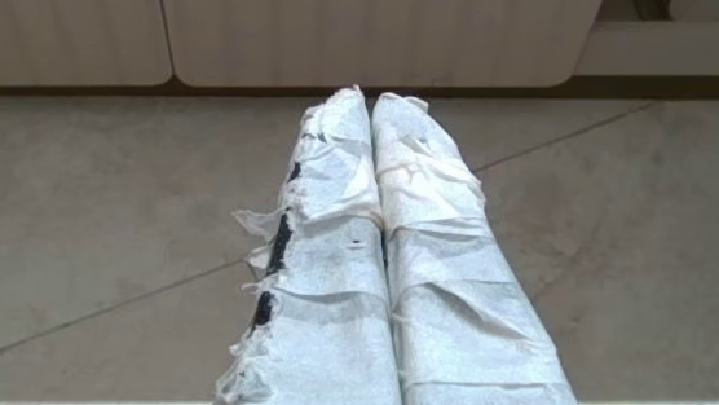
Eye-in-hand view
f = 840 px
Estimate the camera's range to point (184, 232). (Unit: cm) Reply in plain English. It's roughly 86.6 cm from the lens.
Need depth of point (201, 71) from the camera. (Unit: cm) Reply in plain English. Somewhere near 89.0 cm.
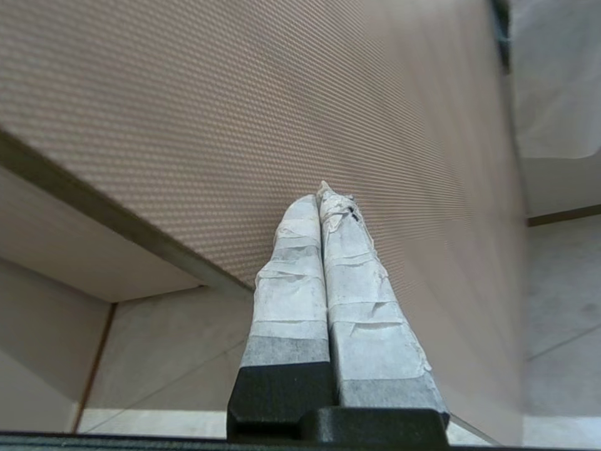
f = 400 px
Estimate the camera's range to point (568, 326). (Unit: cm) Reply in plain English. It's roughly 72.6 cm from the lens.
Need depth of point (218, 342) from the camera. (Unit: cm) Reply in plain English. Somewhere near 112.0 cm.
